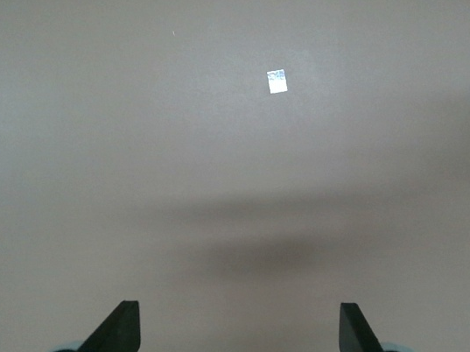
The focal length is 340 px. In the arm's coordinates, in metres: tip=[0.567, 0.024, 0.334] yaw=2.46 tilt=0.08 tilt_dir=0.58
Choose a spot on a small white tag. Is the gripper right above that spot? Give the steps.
Small white tag: pixel (276, 76)
Going straight down, the gripper lands at: (261, 185)
Gap right in the picture ≈ 0.023 m
Gap up in the picture ≈ 0.155 m
Picture right, in the arm's axes = (cos(yaw), sin(yaw)) = (cos(2.46), sin(2.46)) = (-0.777, 0.630)
Picture up, in the arm's axes = (-sin(yaw), cos(yaw)) = (-0.630, -0.777)
Move = gap right × picture right + gap up × picture up = 0.023 × (-0.777, 0.630) + 0.155 × (-0.630, -0.777) = (-0.116, -0.106) m
New position = tip + move = (0.567, 0.024) + (-0.116, -0.106) = (0.451, -0.082) m
Length of the move = √((-0.116)² + (-0.106)²) = 0.157 m
Lined up (within 0.02 m)? 0.157 ≥ 0.02, so no
